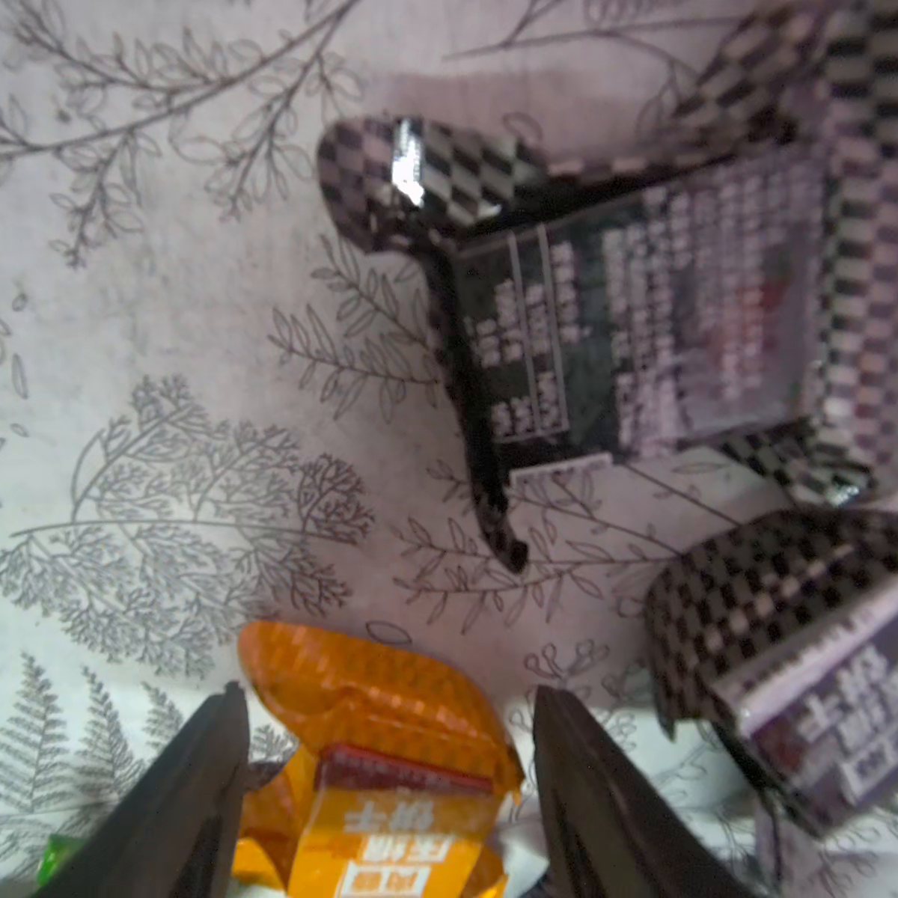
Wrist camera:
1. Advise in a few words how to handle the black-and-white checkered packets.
Grip gently to avoid crushing the contents.
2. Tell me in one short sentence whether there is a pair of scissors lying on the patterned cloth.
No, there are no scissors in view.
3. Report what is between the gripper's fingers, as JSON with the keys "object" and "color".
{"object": "wrapped snack packet", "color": "orange"}
